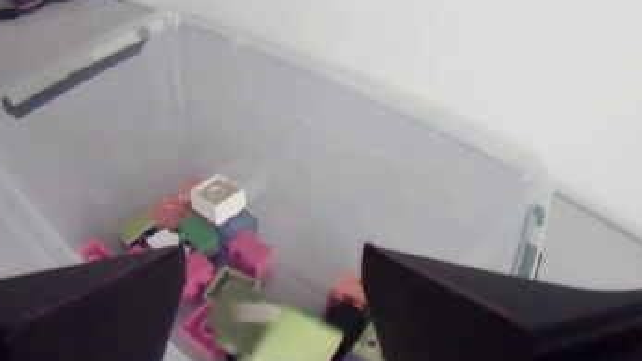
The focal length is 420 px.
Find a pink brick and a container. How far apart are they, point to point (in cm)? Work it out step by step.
Pink brick: pixel (252, 256), depth ≈ 31.0 cm
Container: pixel (178, 100), depth ≈ 32.9 cm
Gap across the image ≈ 13.4 cm
Depth gap = 32.9 - 31.0 = 1.9 cm
Straight-line distance = √(gap across the image² + depth gap²) = √(13.4² + 1.9²) = 13.5 cm
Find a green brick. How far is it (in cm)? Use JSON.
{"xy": [195, 232], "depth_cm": 32.2}
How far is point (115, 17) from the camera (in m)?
0.70
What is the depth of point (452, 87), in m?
0.47
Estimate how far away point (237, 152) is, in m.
0.32
